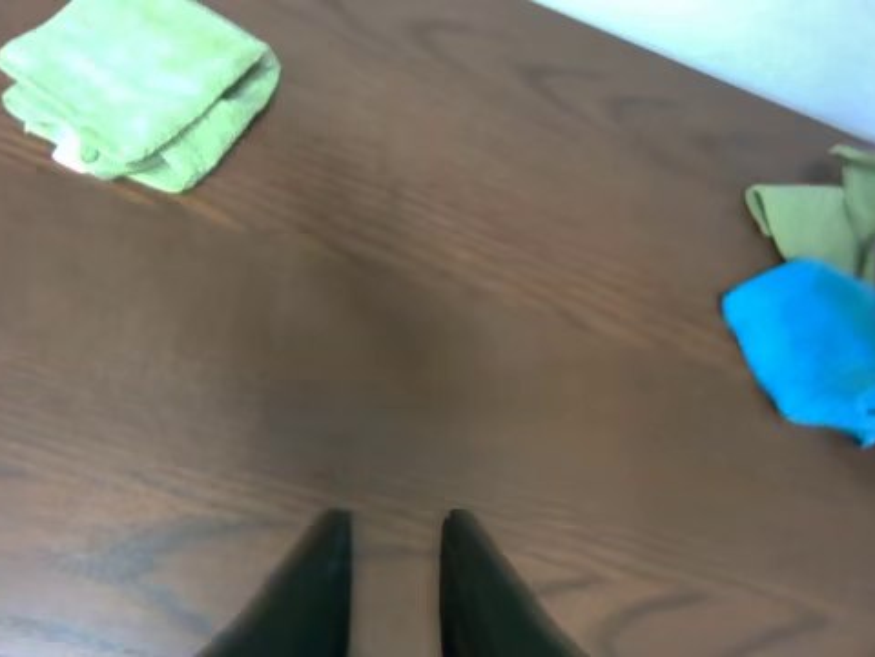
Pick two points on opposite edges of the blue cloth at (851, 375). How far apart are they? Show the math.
Physical span ≈ 14.3 cm
Endpoints: (845, 274), (856, 436)
Span in pixels = sqrt((856 - 845)^2 + (436 - 274)^2) = 162 px
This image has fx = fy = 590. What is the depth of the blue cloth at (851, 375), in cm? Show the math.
Distance from the camera = focal length * physical span / span in pixels = 590 * 14.3 / 162 = 52.1 cm
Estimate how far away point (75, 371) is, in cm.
34.6
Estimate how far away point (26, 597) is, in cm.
30.2
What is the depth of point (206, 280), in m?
0.39
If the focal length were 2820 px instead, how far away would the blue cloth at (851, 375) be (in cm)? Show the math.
Distance from the camera = focal length * physical span / span in pixels = 2820 * 14.3 / 162 = 248.9 cm
